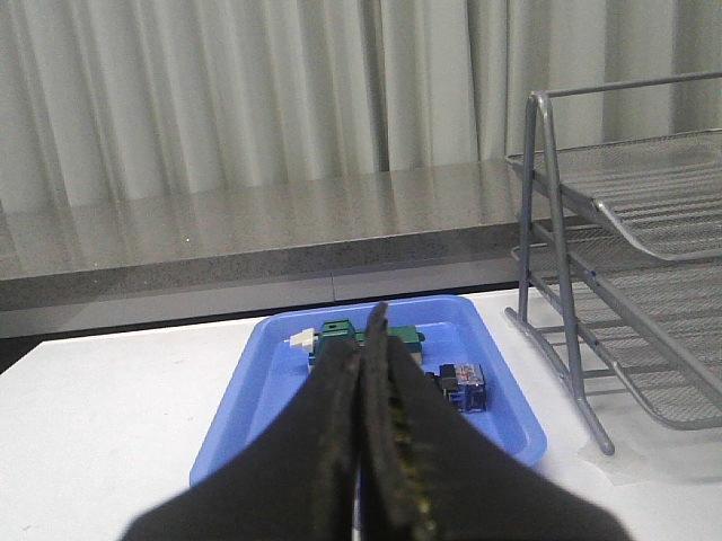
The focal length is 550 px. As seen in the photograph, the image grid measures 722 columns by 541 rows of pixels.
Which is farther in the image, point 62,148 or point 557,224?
point 62,148

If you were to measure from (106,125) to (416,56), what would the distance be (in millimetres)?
697

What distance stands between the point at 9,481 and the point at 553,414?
0.464 m

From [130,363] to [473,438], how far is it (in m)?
0.668

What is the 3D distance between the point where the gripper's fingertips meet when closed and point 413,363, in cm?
2.3

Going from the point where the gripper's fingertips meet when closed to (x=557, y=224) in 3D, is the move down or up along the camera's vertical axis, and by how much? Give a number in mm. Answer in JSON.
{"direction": "up", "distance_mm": 52}

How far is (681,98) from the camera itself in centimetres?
121.7

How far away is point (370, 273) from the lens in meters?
0.749

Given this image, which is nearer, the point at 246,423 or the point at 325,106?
the point at 246,423

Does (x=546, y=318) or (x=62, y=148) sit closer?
(x=546, y=318)

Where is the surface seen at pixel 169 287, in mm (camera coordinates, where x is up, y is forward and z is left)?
(-54, 754, 260)

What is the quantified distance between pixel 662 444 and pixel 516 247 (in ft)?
1.005

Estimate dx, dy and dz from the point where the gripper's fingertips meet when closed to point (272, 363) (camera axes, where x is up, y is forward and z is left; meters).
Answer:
(-0.094, 0.497, 0.099)

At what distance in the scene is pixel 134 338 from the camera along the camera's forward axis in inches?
28.86

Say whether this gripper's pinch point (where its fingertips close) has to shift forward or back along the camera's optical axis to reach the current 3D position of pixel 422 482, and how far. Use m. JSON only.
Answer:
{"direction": "back", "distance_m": 0.055}

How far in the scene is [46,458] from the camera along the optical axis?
499 millimetres

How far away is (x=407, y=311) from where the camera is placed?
0.669m

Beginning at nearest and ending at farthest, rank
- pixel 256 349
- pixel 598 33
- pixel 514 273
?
pixel 256 349 < pixel 514 273 < pixel 598 33

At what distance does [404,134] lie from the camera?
3.946 ft

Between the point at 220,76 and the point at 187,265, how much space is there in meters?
0.593

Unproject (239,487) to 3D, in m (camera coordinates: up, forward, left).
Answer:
(-0.026, 0.061, 0.013)

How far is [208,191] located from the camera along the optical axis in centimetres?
125.2

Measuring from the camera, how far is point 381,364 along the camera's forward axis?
0.097 metres

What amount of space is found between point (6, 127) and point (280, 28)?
637 millimetres

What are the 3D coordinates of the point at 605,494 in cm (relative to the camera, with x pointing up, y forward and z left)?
(-17.0, 38.7, -16.7)

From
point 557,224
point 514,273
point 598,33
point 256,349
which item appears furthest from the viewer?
point 598,33

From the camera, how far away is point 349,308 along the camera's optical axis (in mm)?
671
